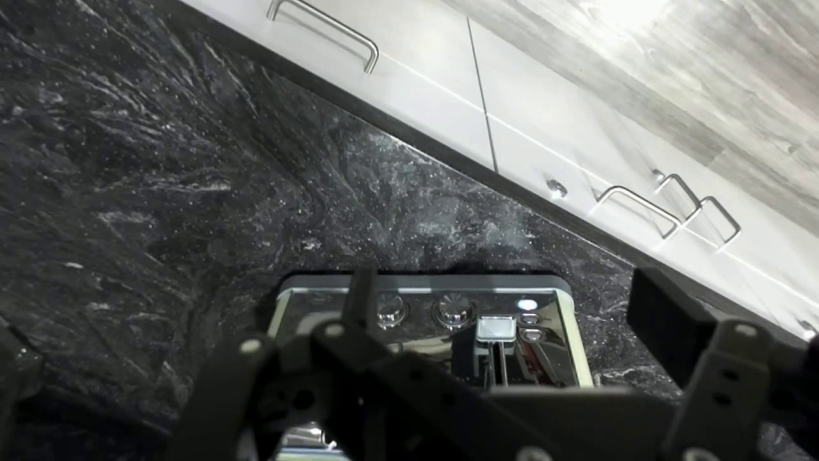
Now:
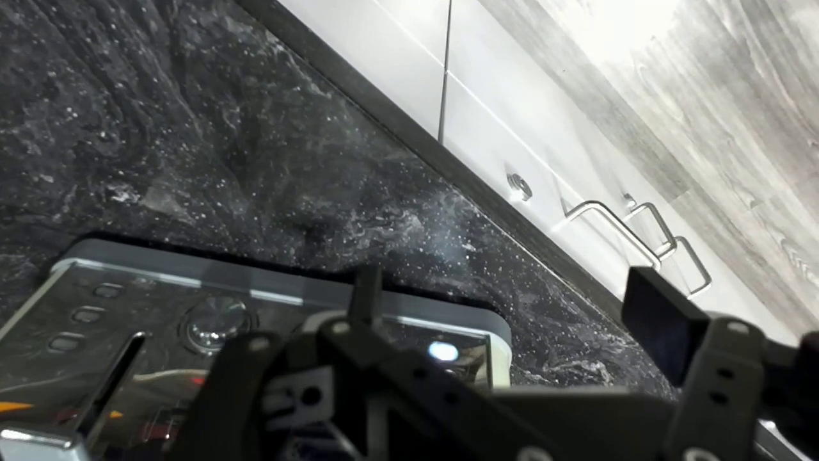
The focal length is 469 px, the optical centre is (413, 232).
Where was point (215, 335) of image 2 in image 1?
[389, 316]
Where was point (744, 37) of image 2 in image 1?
[741, 4]
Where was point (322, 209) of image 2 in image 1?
[432, 229]
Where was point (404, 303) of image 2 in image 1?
[494, 280]
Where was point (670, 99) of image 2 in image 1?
[685, 73]
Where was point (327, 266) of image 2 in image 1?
[439, 266]
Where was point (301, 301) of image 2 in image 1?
[430, 290]
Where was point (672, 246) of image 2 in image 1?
[697, 207]
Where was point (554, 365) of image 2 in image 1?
[607, 307]
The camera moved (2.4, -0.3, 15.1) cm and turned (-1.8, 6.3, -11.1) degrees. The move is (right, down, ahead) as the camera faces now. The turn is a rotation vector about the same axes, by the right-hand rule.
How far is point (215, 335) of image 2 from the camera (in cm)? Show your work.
Same point in image 1: (389, 316)
Lens distortion: small
With the camera's turn undone = (389, 316) rotated by (1.8, -6.3, 11.1) degrees = (323, 291)
Shift in x = 323 − 215 = 108 px
Pixels from centre = 323 − 413 = -90 px
Depth = (focal length × move right − pixels from centre × move ahead) / shift = (469 × 2.4 − (-90) × 15.1) / 108 = (1125.6 − (-1359)) / 108 = 2484.6 / 108 = 23.0 cm
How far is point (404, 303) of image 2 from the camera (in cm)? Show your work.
Same point in image 1: (494, 280)
Lens distortion: small
With the camera's turn undone = (494, 280) rotated by (1.8, -6.3, 11.1) degrees = (433, 274)
Shift in x = 433 − 404 = 29 px
Pixels from centre = 433 − 413 = 20 px
Depth = (focal length × move right − pixels from centre × move ahead) / shift = (469 × 2.4 − 20 × 15.1) / 29 = (1125.6 − 302) / 29 = 823.6 / 29 = 28.4 cm
